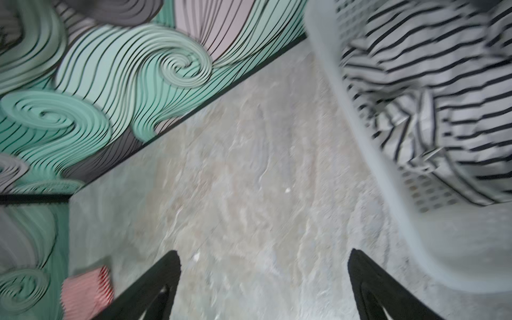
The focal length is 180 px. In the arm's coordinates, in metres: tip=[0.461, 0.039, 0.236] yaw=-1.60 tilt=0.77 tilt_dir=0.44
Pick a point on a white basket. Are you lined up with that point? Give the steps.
White basket: at (457, 236)
Spot straight below the gripper: (315, 217)
Gap right in the image ≈ 0.175 m
Gap up in the image ≈ -0.015 m
Image right, in the arm's axes = (cos(yaw), sin(yaw)) = (cos(-1.60), sin(-1.60)) = (-0.029, -1.000)
Image up, in the arm's axes = (-sin(yaw), cos(yaw)) = (1.000, -0.029)
Move = gap right × image right + gap up × image up = 0.175 × (-0.029, -1.000) + (-0.015) × (1.000, -0.029) = (-0.020, -0.175) m
New position = tip + move = (0.461, 0.039) + (-0.020, -0.175) = (0.441, -0.136) m
Distance to move = √((-0.020)² + (-0.175)²) = 0.176 m
Lined up (within 0.02 m)? 0.176 ≥ 0.02, so no
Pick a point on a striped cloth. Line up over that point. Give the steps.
Striped cloth: at (427, 78)
Spot straight below the gripper: (315, 217)
Gap right in the image ≈ 0.160 m
Gap up in the image ≈ 0.175 m
Image right, in the arm's axes = (cos(yaw), sin(yaw)) = (cos(-1.60), sin(-1.60)) = (-0.029, -1.000)
Image up, in the arm's axes = (-sin(yaw), cos(yaw)) = (1.000, -0.029)
Move = gap right × image right + gap up × image up = 0.160 × (-0.029, -1.000) + 0.175 × (1.000, -0.029) = (0.170, -0.165) m
New position = tip + move = (0.461, 0.039) + (0.170, -0.165) = (0.631, -0.126) m
Distance to move = √(0.170² + (-0.165)²) = 0.237 m
Lined up already (within 0.02 m)? 0.237 ≥ 0.02, so no
